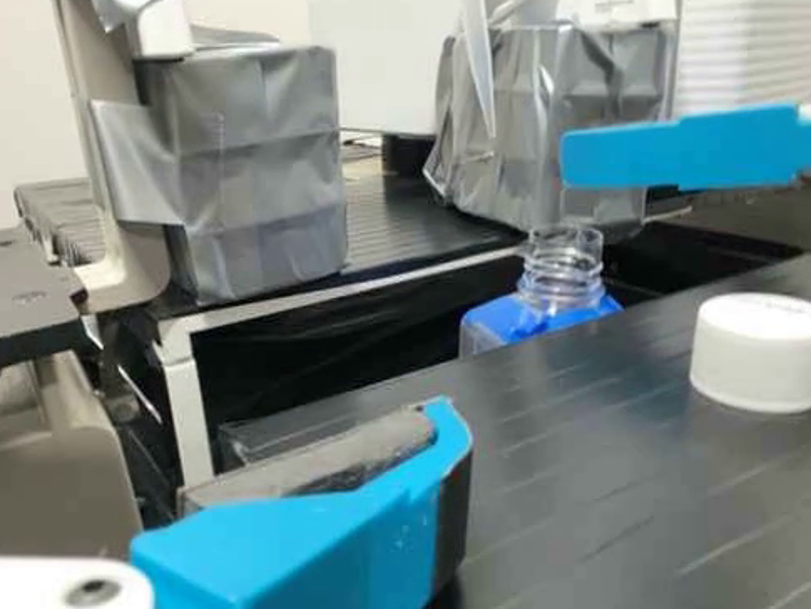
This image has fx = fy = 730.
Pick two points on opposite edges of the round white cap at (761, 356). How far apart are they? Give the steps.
Physical size ≈ 3.9 cm
Opposite edges: (755, 411), (769, 295)
Size in the image = √((769 − 755)² + (411 − 295)²) = 117 px
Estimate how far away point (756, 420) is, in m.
0.22
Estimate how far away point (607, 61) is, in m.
0.40
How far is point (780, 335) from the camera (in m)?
0.22
